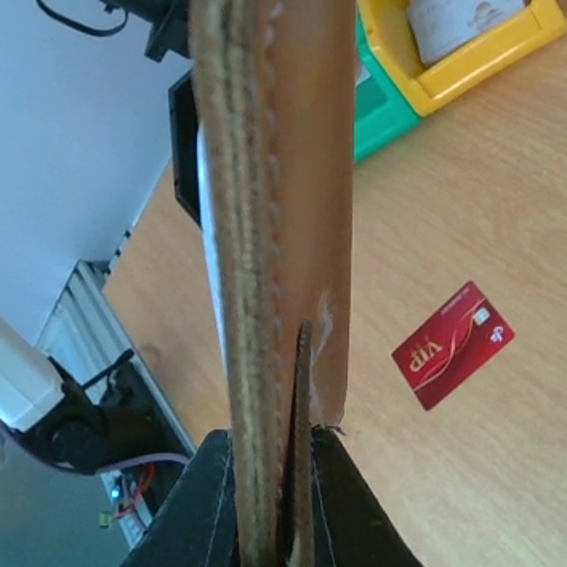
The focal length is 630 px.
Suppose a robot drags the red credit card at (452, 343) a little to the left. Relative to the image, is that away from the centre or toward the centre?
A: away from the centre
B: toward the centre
B
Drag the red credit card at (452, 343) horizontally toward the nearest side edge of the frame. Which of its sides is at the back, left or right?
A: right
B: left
B
